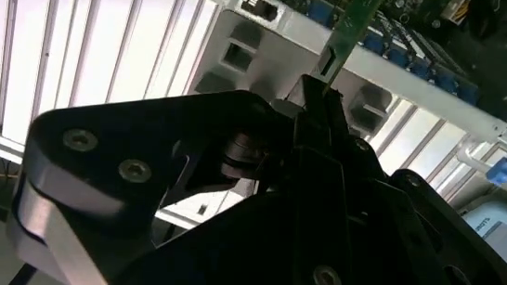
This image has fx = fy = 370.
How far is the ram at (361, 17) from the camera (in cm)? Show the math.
Physical span ≈ 1.2 cm
Edges: (346, 9), (370, 23)
Apparent span = sqrt((370 - 346)^2 + (23 - 9)^2) = 28 px
Depth = focal length * physical span / apparent span = 370 * 1.2 / 28 = 15.9 cm
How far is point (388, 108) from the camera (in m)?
0.423
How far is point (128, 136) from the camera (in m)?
0.080
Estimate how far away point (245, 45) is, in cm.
34.8
